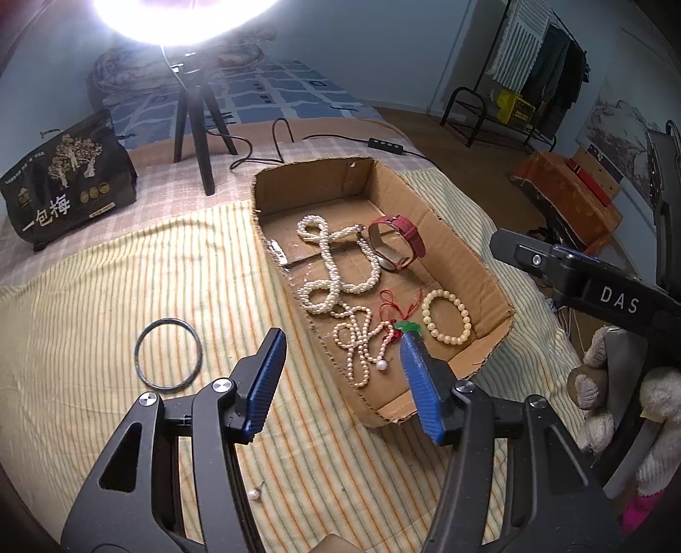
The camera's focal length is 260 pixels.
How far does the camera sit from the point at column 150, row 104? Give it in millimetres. 552
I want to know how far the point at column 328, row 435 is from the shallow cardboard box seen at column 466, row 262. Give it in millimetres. 211
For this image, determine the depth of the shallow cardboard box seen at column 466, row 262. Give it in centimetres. 25.2
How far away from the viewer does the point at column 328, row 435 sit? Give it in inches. 7.0
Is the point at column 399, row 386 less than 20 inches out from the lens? yes
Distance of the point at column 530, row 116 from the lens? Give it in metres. 1.524
